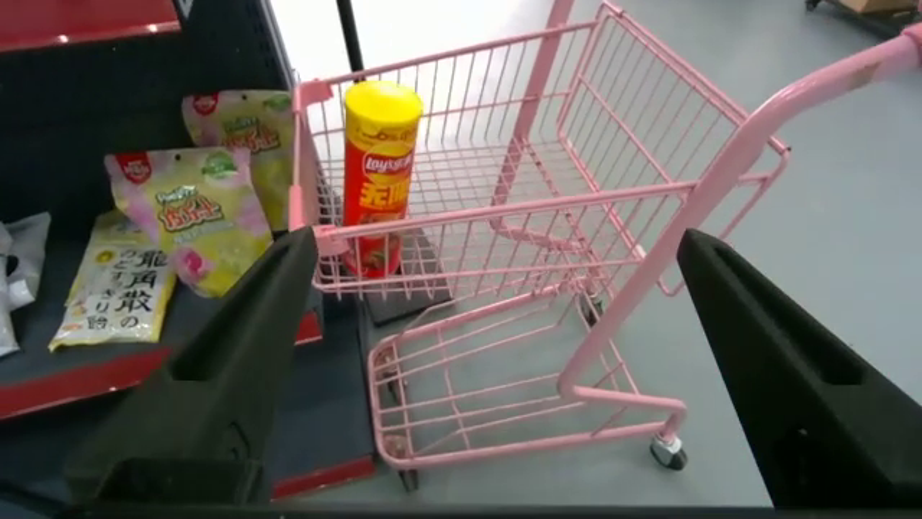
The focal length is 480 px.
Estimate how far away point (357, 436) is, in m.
0.891
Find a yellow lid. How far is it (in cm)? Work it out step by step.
Pixel: (382, 101)
Edges: (345, 103), (422, 103)
Size in pixels = 422 - 345 = 77 px
Physical size ~ 6.7 cm
Depth = focal length * physical size / size in pixels = 480 * 6.7 / 77 = 41.8 cm
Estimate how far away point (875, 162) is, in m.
1.704
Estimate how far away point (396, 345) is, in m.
1.095
